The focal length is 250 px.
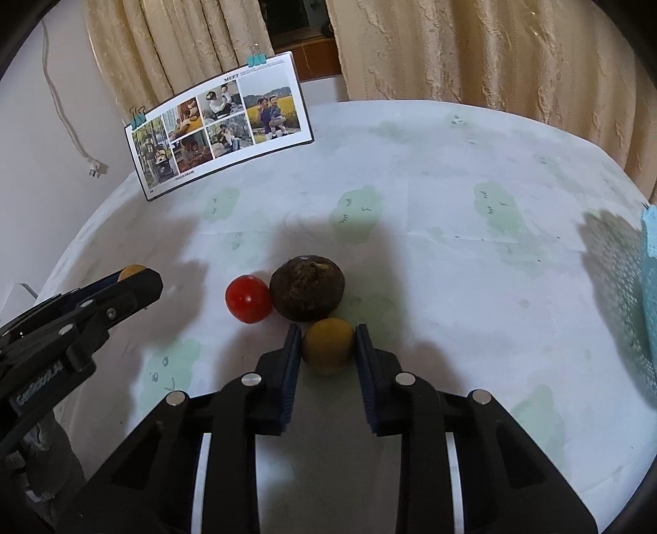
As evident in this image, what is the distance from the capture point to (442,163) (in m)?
0.226

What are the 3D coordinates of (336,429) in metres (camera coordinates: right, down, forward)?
(0.005, 0.075, 0.101)

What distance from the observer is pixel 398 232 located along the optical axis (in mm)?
174

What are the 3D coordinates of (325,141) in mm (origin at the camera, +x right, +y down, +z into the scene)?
(0, -172, 311)

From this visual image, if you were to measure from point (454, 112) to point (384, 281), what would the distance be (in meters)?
0.333

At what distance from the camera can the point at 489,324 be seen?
0.379ft

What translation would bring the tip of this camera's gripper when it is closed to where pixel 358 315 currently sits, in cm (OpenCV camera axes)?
(1.7, -1.1, 1.0)

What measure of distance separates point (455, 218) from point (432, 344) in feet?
0.341

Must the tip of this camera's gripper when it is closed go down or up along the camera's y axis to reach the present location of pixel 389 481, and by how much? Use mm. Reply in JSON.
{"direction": "down", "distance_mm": 57}

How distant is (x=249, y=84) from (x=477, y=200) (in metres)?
0.316

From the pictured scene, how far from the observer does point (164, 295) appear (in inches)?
7.14

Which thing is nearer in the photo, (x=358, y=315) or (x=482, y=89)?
(x=358, y=315)

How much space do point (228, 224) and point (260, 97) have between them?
0.654ft

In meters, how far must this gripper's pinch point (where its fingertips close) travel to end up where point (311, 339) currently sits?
0.019

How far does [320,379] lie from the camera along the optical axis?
119 millimetres

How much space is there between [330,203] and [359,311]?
0.109 metres

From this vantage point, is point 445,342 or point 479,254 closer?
point 445,342

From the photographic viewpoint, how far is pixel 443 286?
0.454 feet

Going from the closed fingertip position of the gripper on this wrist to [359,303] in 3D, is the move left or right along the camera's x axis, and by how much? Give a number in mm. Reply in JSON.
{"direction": "right", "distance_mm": 19}

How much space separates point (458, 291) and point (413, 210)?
80 mm

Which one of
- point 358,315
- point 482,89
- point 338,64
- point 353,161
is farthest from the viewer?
point 338,64

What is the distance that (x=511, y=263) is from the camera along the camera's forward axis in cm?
13.6

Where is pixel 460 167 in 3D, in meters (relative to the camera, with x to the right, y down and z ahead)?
(0.137, -0.103, 0.216)

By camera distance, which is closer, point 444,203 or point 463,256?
point 463,256

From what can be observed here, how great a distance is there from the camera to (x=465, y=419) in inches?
2.40

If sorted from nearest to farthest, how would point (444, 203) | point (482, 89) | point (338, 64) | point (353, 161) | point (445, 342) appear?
1. point (445, 342)
2. point (444, 203)
3. point (353, 161)
4. point (482, 89)
5. point (338, 64)

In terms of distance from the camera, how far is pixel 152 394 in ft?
0.405
